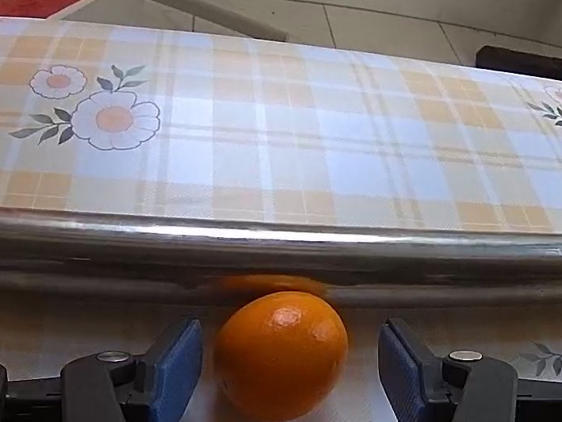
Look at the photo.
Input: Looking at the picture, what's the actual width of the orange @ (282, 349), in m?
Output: I'd put it at 0.038 m.
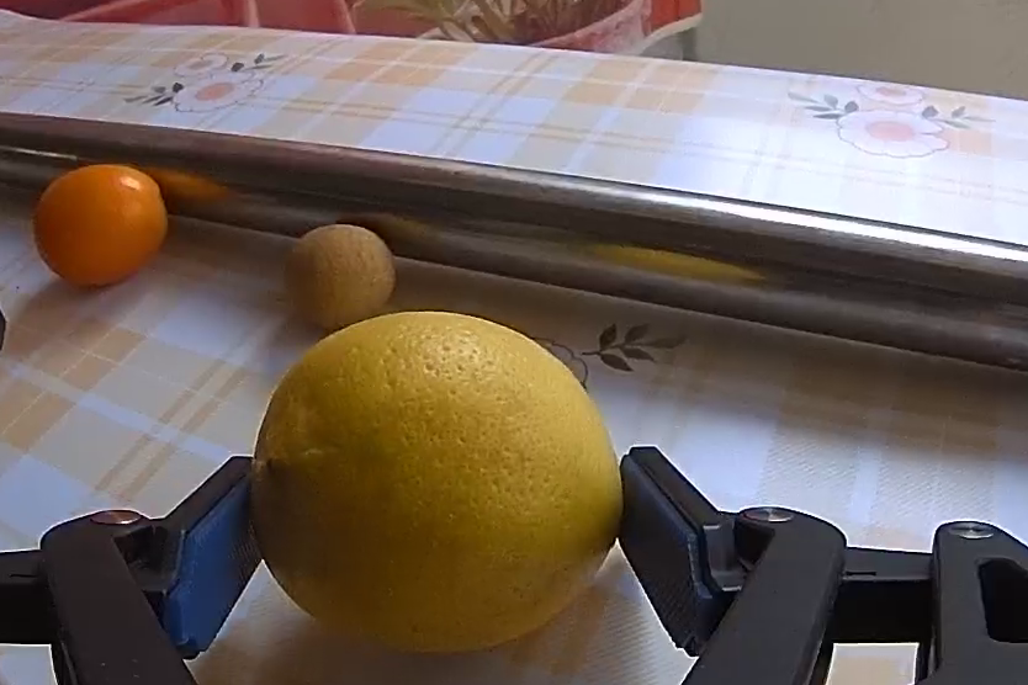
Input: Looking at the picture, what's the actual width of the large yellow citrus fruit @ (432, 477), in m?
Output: I'd put it at 0.049 m.
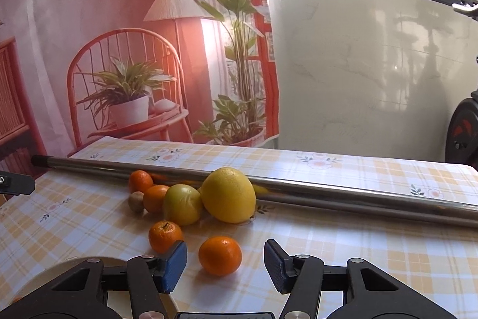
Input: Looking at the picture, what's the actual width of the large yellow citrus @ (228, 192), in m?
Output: I'd put it at 0.054 m.
